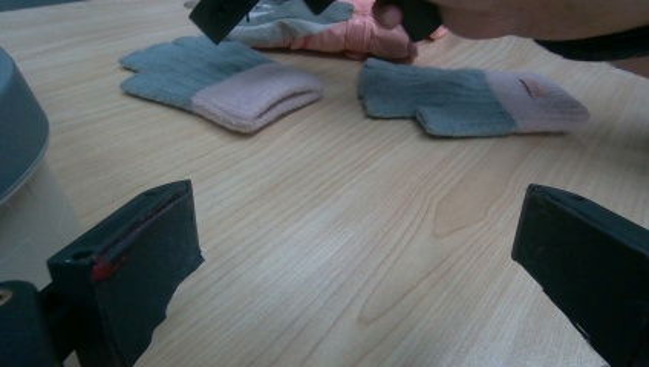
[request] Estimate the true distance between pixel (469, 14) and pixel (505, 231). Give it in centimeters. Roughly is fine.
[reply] 12 centimeters
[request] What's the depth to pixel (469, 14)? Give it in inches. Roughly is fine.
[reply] 7 inches
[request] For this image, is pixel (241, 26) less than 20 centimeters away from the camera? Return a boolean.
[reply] false
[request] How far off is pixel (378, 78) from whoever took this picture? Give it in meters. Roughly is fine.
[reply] 0.26 meters
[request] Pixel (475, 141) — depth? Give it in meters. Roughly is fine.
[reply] 0.22 meters
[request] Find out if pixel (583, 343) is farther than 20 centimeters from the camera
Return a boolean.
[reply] false
